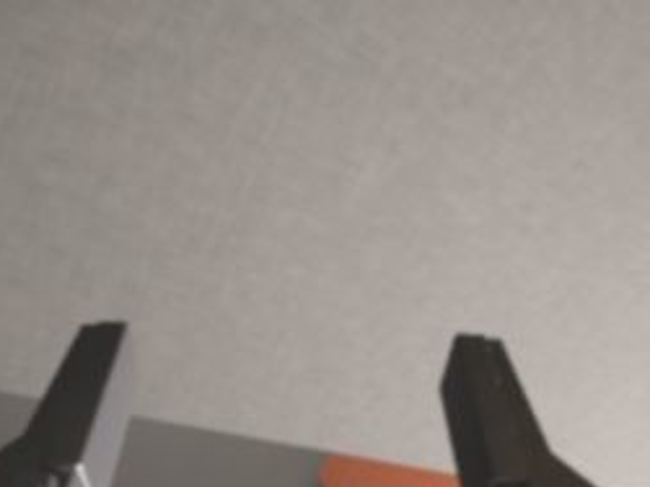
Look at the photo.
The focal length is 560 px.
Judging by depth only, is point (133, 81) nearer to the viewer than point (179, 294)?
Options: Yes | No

Yes

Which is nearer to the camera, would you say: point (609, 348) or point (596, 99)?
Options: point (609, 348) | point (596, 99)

point (596, 99)

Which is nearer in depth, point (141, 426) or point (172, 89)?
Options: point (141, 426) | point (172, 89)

point (172, 89)

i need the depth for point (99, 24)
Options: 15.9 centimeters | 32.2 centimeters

15.9 centimeters

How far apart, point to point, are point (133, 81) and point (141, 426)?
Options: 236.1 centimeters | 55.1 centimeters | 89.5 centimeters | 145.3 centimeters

145.3 centimeters

